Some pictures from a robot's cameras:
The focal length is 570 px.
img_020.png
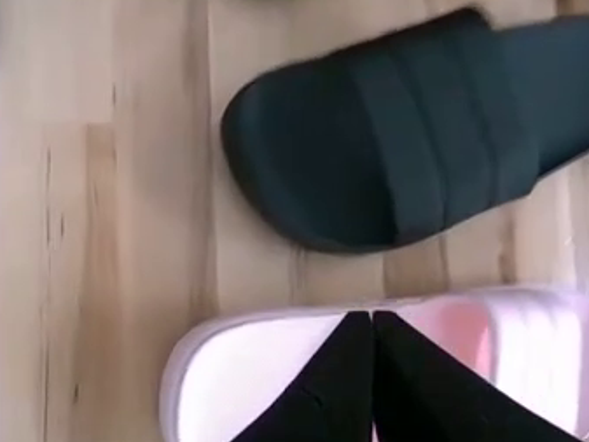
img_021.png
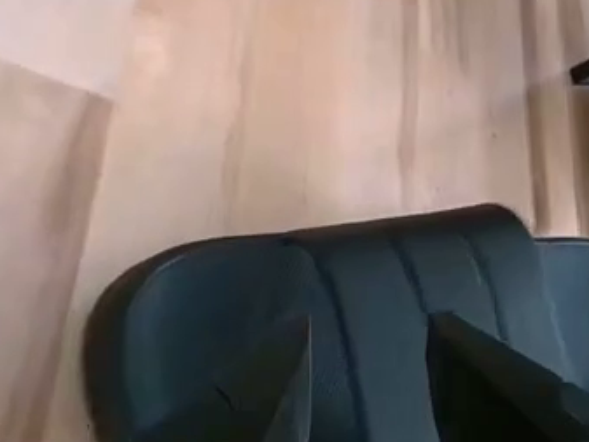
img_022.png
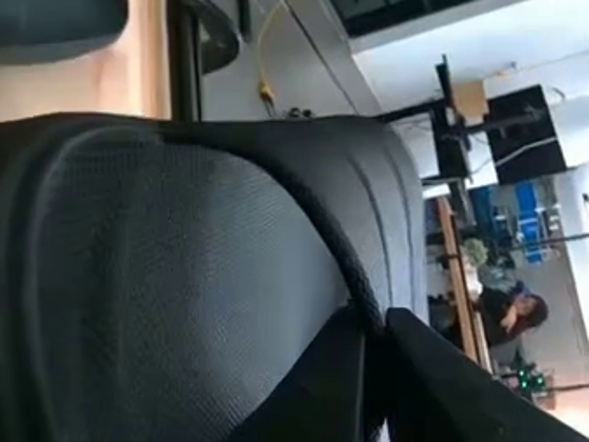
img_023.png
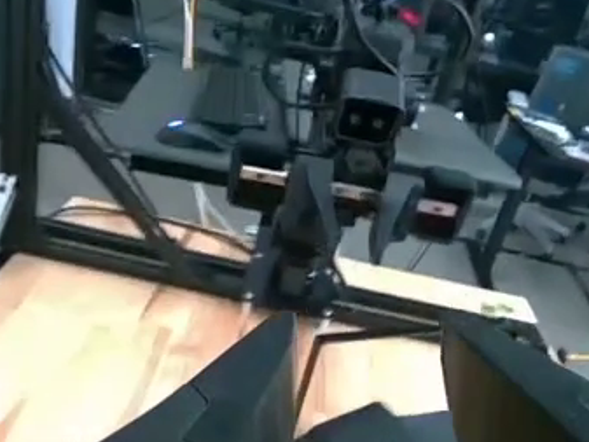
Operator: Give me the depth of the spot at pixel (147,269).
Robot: 77 cm
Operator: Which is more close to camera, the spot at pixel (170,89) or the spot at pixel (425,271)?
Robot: the spot at pixel (170,89)
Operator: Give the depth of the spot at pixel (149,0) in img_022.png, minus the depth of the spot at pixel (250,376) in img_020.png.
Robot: 19 cm
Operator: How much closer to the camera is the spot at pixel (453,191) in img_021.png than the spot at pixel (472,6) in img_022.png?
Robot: 504 cm
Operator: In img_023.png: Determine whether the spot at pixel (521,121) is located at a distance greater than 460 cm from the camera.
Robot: no
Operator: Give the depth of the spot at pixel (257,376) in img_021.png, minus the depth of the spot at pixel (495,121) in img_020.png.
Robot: -18 cm
